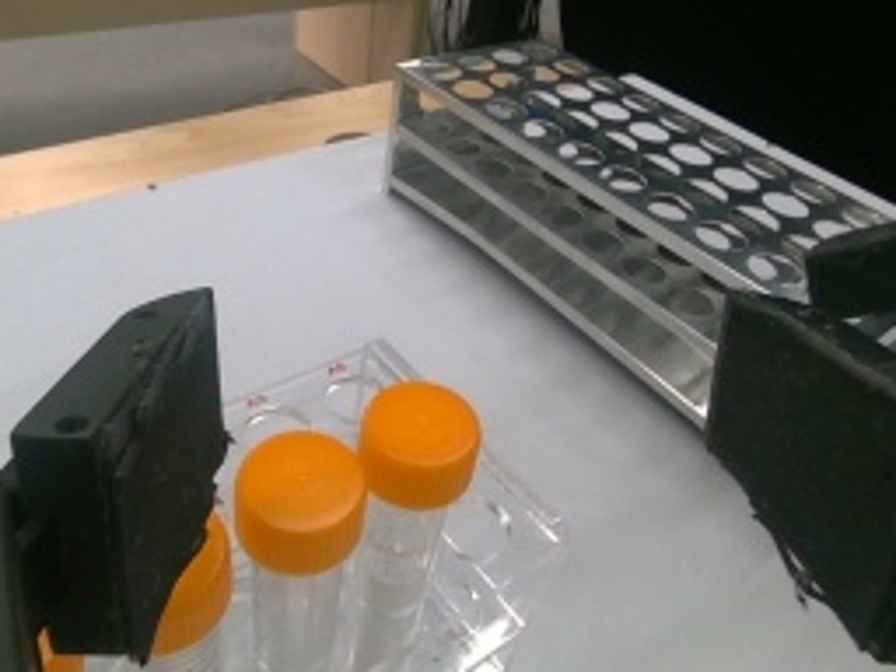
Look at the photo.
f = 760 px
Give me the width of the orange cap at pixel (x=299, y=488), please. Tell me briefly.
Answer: For the orange cap at pixel (x=299, y=488), the width is 1.9cm.
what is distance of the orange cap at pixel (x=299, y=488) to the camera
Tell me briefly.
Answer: The distance from the camera to the orange cap at pixel (x=299, y=488) is 11.7cm.
